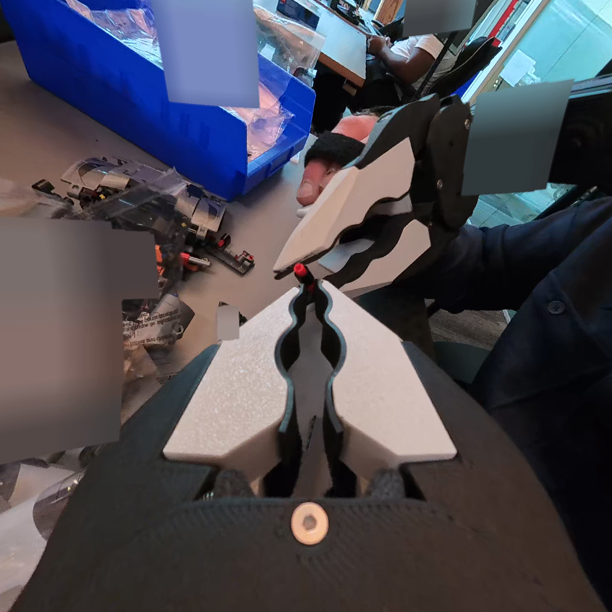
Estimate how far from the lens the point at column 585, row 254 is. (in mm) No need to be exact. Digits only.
282
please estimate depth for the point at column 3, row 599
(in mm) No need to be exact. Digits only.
138
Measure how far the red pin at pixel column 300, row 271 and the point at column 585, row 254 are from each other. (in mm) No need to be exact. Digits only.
305
